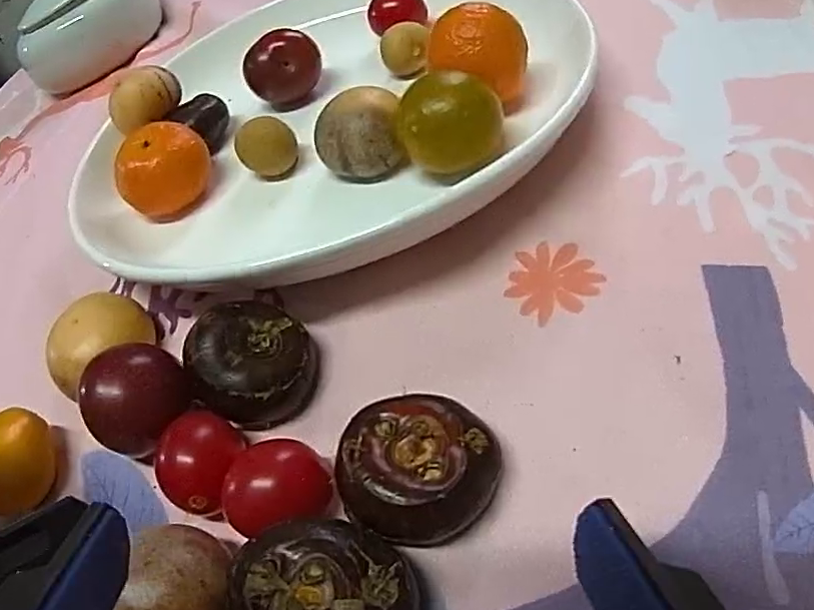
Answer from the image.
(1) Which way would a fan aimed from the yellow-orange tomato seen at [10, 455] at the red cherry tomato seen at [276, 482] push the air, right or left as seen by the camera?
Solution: right
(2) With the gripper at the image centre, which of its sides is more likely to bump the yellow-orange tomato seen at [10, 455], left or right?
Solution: left
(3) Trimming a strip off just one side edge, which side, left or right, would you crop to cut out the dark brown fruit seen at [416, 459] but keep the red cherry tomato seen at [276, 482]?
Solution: right
